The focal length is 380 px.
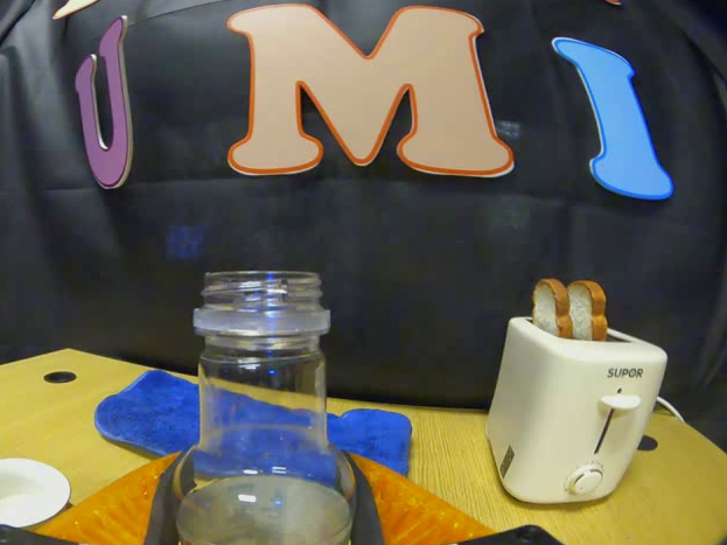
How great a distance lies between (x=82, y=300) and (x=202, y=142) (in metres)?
0.402

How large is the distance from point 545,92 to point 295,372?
0.516 m

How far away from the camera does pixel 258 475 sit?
89mm

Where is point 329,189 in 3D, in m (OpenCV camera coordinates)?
(-0.038, -0.114, 0.443)

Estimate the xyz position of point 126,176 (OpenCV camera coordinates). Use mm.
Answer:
(-336, -170, 450)

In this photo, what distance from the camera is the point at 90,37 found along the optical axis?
0.457 metres

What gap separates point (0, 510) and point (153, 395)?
0.874 feet

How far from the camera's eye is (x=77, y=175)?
0.498 m

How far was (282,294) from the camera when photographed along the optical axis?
10.0 cm

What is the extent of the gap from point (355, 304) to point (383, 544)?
15.42 inches

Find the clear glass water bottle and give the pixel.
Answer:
[261, 477]

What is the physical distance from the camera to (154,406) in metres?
0.323

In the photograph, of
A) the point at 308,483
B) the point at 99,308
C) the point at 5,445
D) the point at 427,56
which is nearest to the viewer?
the point at 308,483

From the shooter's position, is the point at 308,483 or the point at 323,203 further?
the point at 323,203

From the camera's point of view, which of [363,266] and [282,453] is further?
[363,266]

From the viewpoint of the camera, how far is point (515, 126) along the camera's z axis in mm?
414

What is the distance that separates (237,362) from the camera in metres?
0.093

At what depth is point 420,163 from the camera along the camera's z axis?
426 millimetres
